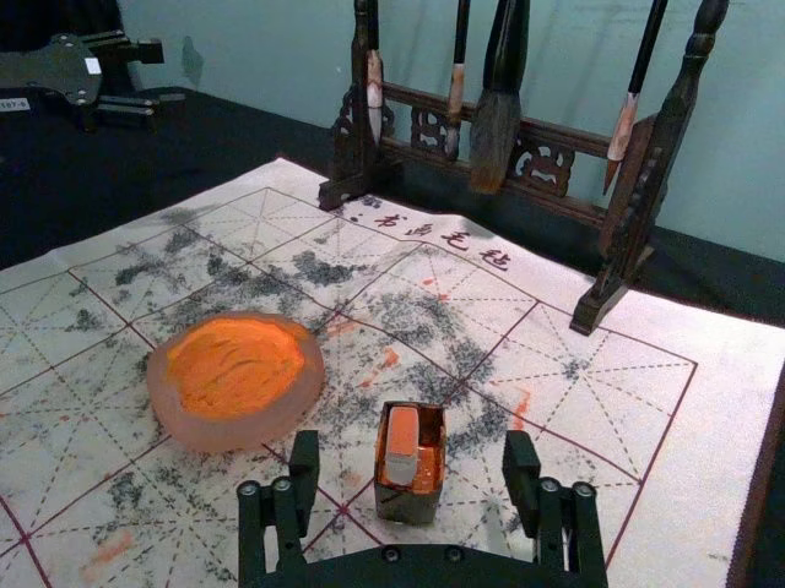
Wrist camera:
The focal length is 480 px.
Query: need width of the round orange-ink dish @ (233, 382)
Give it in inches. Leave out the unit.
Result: 3.6
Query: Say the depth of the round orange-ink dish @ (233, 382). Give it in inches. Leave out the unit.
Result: 10.3
